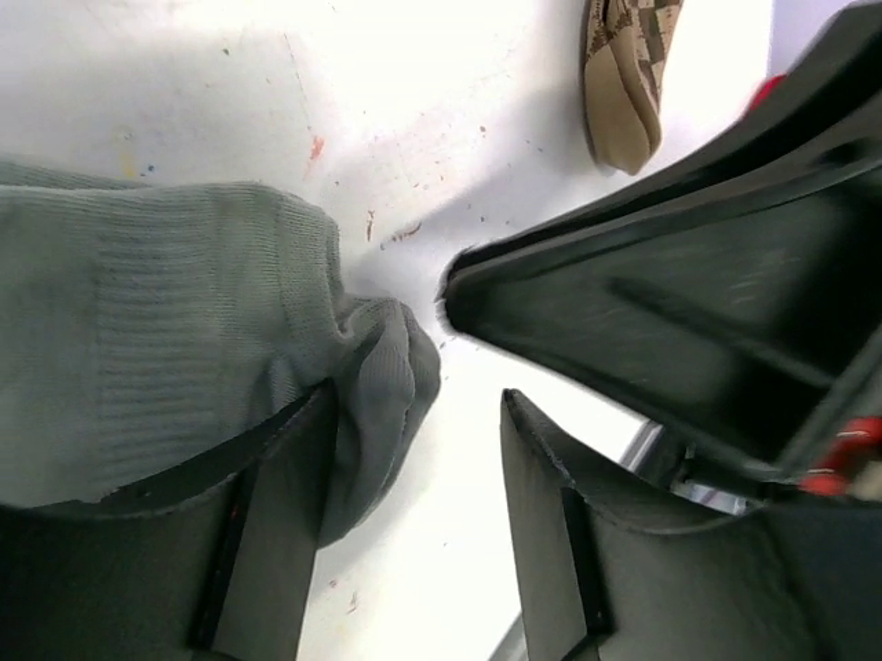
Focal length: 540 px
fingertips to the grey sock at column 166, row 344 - 65 mm
